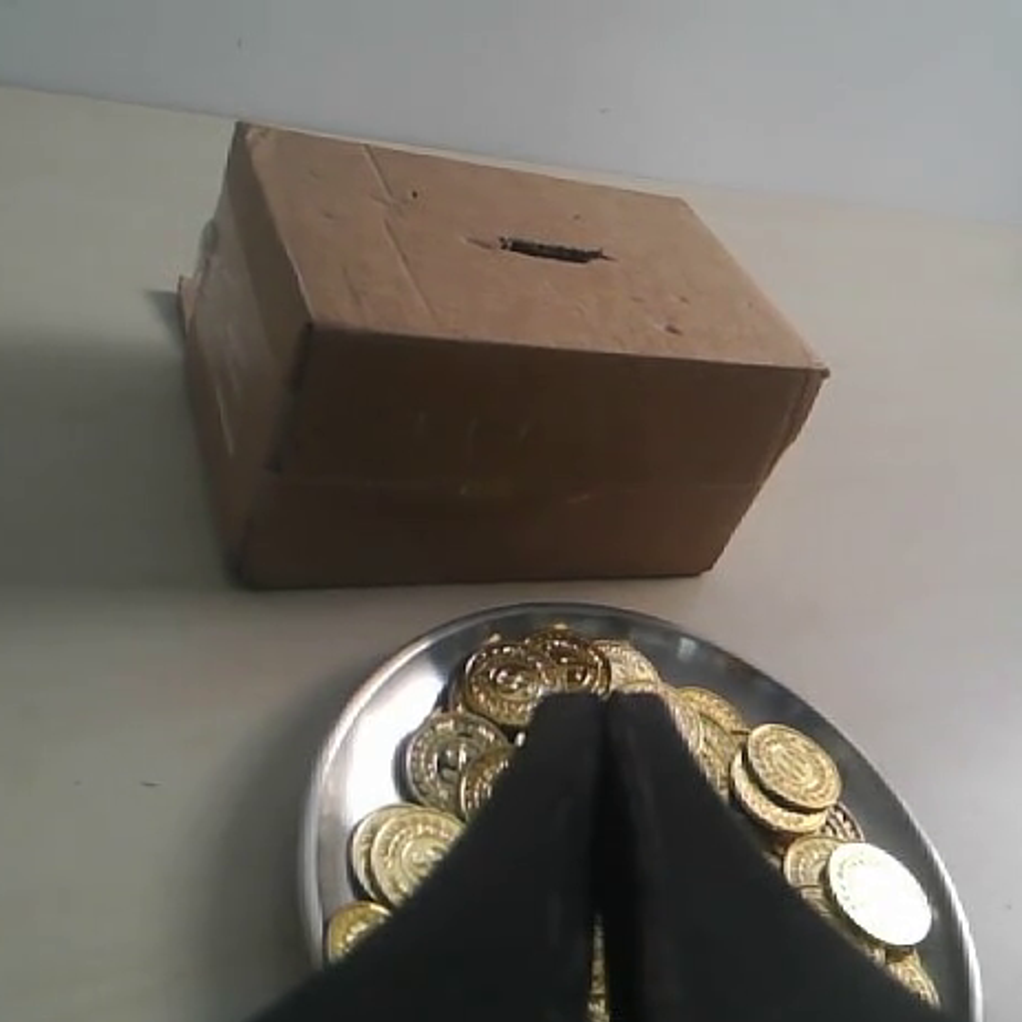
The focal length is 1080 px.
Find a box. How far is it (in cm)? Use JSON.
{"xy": [497, 407], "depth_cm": 34.5}
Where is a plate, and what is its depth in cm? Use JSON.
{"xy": [352, 740], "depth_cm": 31.2}
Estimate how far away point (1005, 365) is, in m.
0.78
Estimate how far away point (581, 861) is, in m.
0.08
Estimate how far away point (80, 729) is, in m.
0.30
